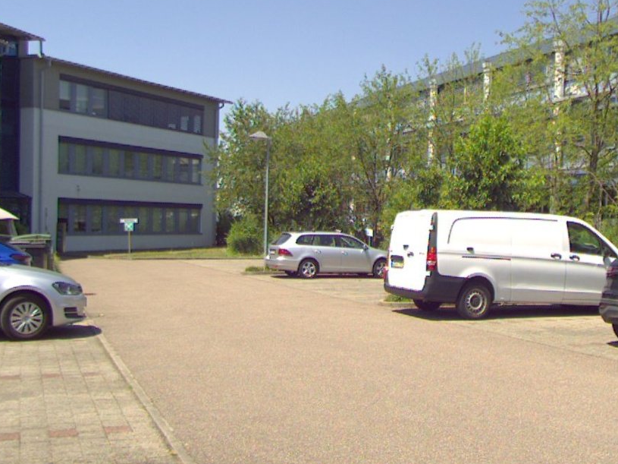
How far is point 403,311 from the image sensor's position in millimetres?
13149

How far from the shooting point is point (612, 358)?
28.3ft

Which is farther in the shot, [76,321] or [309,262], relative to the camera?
[309,262]

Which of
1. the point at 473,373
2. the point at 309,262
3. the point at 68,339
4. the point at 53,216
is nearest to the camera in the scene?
the point at 473,373

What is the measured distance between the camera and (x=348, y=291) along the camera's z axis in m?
17.2

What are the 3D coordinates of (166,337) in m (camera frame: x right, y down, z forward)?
(-1.90, 1.36, 10.09)

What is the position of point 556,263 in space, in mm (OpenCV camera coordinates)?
(4589, 572, 13630)

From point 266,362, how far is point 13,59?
119 ft

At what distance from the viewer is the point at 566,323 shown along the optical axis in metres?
11.7

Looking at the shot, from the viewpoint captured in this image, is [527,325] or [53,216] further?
[53,216]

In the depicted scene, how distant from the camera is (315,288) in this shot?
17786 mm

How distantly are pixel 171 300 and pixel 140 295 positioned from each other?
4.11 ft

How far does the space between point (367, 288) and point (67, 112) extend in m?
28.6

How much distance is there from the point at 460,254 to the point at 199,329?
4823 mm

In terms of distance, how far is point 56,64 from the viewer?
1607 inches

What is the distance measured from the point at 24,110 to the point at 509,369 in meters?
36.6

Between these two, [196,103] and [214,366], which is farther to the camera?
[196,103]

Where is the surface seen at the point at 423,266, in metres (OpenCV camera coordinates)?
(1.98, 0.58, 12.73)

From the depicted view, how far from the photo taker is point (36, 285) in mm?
10411

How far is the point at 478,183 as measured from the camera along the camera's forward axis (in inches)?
628

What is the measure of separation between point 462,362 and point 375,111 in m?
31.5

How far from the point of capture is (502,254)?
1322 cm

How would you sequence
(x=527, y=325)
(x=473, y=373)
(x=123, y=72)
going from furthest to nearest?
(x=123, y=72), (x=527, y=325), (x=473, y=373)
